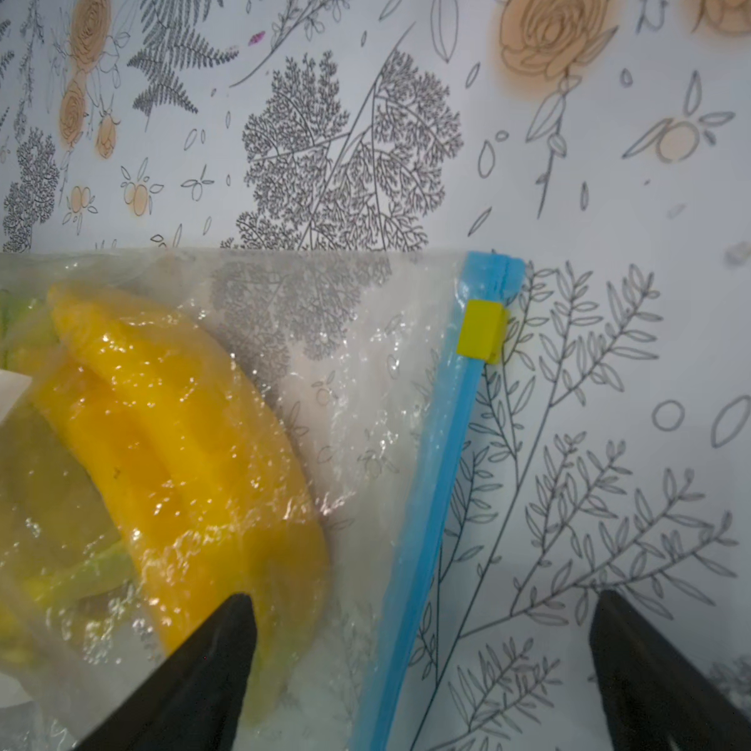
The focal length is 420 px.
Because of the banana, which side of the frame is the risky lane, right or left?
Left.
Which is horizontally closer to the image's right edge, the yellow slider or the banana?
The yellow slider.
